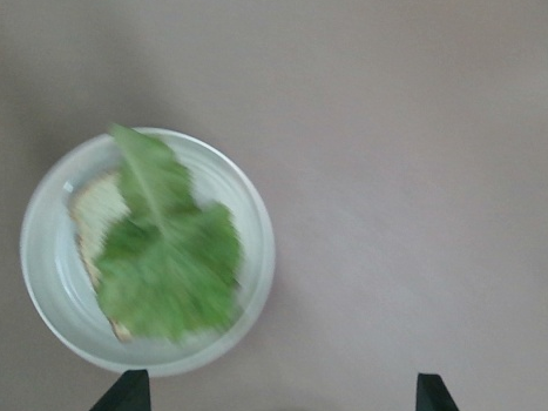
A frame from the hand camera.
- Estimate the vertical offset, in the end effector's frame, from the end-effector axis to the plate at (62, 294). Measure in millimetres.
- Down 27 mm.
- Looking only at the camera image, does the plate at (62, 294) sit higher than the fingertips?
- Yes.
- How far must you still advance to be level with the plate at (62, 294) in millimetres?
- 211 mm.
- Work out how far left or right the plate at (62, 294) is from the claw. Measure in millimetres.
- Left 199 mm.
